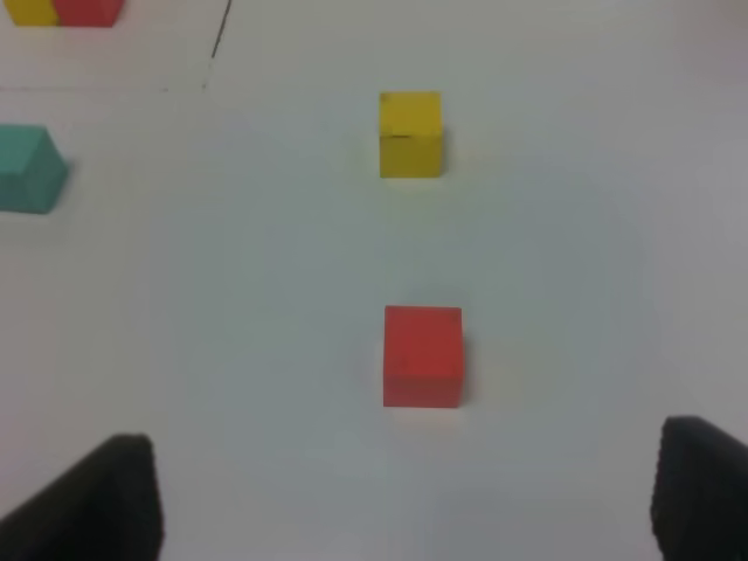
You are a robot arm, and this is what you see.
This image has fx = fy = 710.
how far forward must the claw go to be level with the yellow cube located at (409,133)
350 millimeters

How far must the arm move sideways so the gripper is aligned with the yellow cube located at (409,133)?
right by 29 millimeters

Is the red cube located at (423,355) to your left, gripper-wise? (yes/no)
no

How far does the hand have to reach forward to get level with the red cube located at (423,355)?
215 millimeters

